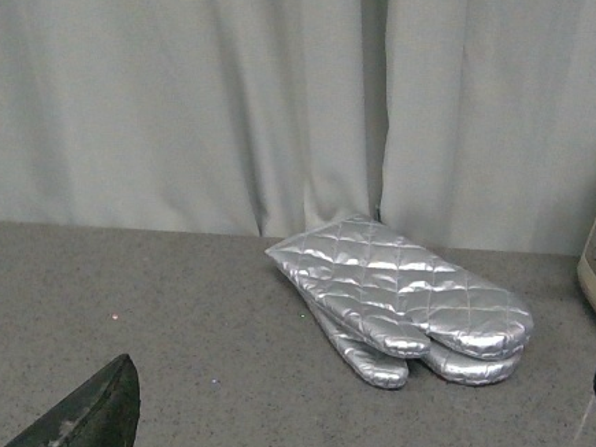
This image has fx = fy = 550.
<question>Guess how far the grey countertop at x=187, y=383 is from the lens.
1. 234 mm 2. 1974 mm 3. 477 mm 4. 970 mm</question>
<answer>3</answer>
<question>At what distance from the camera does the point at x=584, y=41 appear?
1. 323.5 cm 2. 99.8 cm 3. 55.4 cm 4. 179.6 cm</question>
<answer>3</answer>
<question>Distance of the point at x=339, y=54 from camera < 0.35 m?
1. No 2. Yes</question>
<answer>1</answer>
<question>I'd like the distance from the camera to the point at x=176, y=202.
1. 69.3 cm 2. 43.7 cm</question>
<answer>1</answer>
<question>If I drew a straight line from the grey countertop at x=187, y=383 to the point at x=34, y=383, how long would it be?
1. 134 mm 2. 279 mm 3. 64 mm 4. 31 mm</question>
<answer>1</answer>
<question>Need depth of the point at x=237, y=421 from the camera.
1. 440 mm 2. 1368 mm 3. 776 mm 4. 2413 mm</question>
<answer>1</answer>
